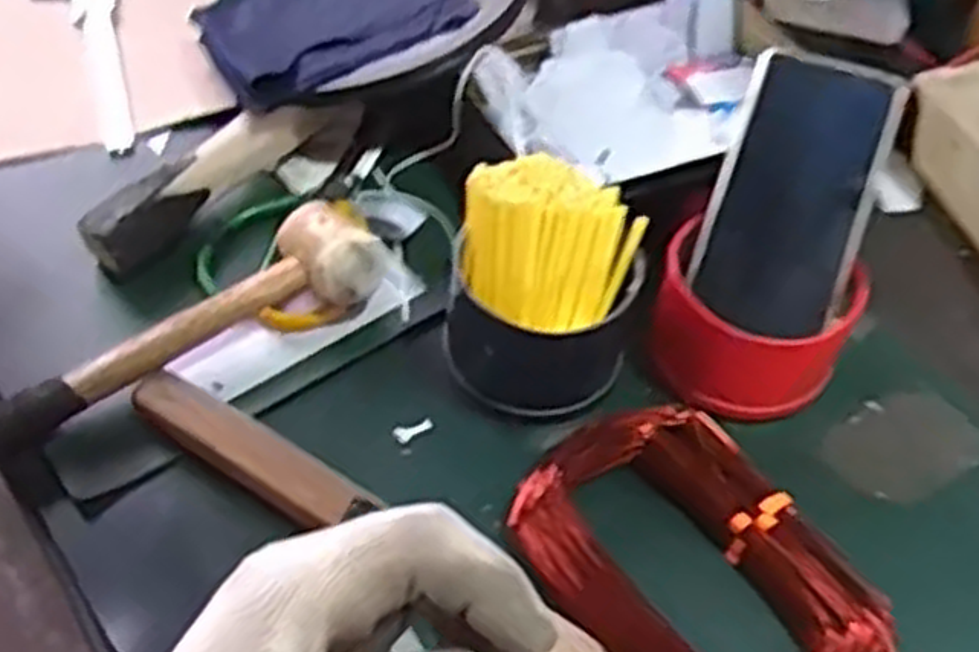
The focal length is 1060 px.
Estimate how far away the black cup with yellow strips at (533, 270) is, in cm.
56.7
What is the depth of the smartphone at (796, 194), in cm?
57.1
